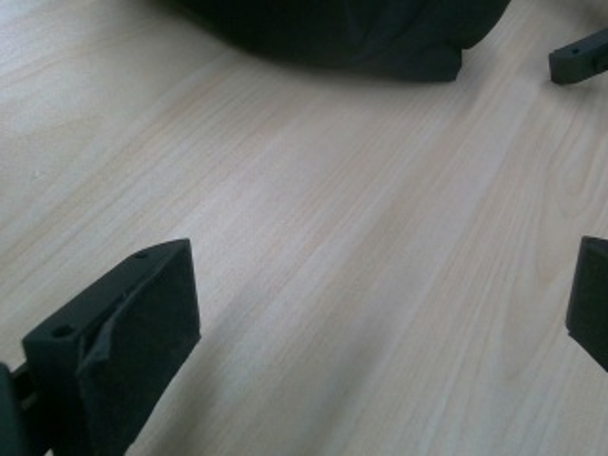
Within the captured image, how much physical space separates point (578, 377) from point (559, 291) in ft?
0.106

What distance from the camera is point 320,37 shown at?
0.510 feet

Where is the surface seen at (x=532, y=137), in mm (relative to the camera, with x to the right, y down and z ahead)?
(111, -44, 190)

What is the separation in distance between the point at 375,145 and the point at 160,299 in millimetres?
117

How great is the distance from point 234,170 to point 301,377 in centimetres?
7.6

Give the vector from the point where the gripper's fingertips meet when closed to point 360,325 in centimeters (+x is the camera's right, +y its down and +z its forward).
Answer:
(-0.2, 2.5, 2.3)

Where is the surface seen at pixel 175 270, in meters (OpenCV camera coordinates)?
(-0.025, 0.008, 0.084)

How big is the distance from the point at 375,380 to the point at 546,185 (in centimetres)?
12.2

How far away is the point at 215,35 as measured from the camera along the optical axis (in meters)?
0.179

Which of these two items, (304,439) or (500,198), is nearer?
(304,439)

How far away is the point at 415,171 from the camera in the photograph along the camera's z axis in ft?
0.550

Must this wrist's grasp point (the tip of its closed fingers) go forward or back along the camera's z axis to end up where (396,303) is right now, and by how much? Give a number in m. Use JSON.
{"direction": "forward", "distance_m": 0.029}

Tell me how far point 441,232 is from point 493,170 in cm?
4.5

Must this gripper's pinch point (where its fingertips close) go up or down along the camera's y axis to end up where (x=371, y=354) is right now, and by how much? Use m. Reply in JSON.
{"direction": "down", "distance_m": 0.033}

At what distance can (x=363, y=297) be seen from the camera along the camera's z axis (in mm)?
140

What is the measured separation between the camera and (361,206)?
156 millimetres

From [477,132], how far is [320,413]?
0.140 m

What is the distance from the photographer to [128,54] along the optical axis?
0.545 feet

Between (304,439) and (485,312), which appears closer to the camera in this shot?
(304,439)

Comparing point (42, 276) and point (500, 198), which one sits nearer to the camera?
point (42, 276)

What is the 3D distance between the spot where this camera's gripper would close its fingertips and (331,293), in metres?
0.032

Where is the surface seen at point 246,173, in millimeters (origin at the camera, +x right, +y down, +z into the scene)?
(-21, -20, 153)

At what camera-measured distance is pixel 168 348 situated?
8.2 cm

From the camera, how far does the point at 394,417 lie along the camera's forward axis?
0.125 m

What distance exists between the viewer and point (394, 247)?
15.0 centimetres

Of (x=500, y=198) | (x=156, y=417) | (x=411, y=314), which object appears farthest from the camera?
(x=500, y=198)

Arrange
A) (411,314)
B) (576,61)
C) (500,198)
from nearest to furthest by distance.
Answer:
(411,314), (500,198), (576,61)
